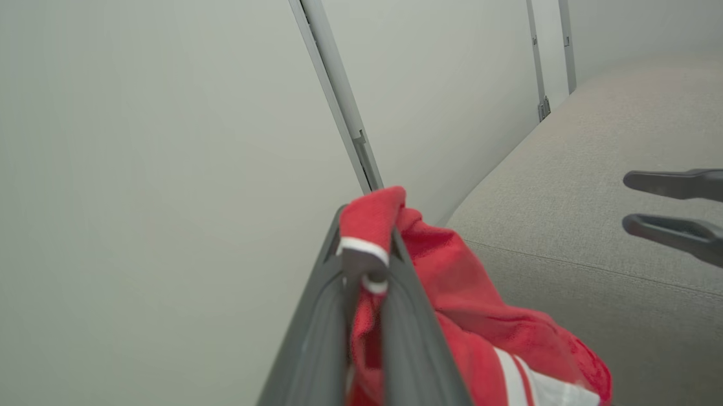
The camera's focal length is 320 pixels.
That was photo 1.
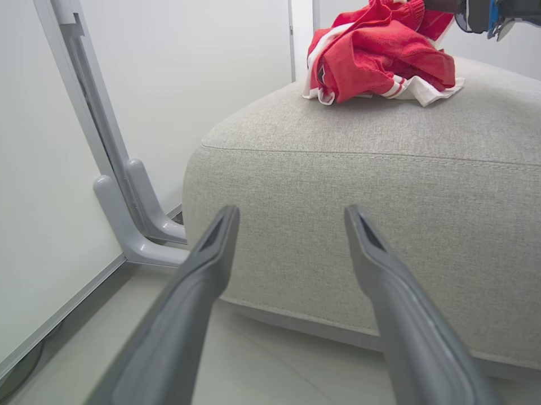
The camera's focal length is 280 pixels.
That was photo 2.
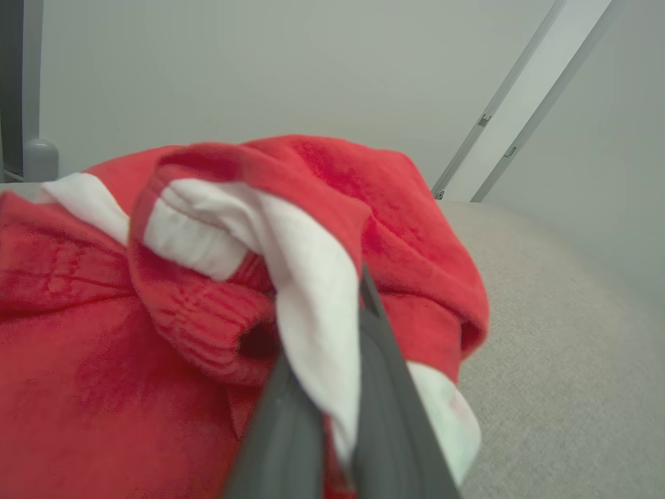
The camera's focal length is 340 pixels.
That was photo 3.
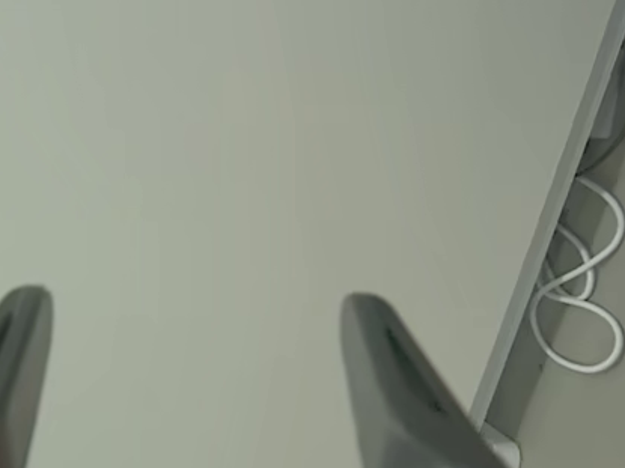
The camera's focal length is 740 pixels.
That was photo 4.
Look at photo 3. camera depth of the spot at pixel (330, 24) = 56.0 cm.
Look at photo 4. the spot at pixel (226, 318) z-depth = 76.6 cm.
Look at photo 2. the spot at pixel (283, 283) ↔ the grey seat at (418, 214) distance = 17.5 cm.
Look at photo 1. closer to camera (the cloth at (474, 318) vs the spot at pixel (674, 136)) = The cloth at (474, 318).
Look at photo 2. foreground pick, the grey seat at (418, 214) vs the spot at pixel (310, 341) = The grey seat at (418, 214).
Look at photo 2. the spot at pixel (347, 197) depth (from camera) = 25.7 cm.
